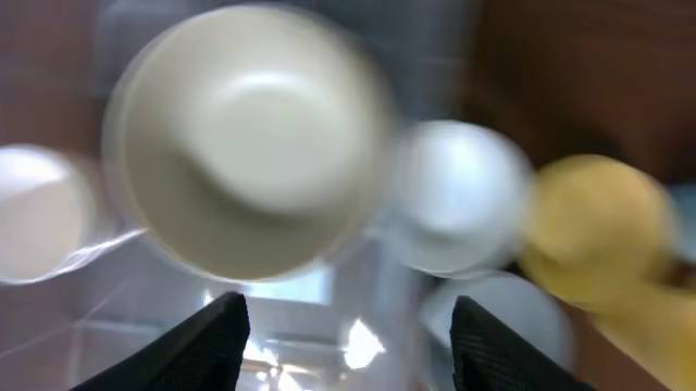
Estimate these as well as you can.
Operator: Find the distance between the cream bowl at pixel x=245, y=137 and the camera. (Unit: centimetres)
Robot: Roughly 28.2 cm
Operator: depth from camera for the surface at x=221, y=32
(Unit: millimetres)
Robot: Roughly 225 mm
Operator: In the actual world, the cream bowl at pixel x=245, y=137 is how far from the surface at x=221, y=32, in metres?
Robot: Roughly 0.082 m
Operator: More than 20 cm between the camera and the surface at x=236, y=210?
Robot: Yes
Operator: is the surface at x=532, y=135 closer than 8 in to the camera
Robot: No
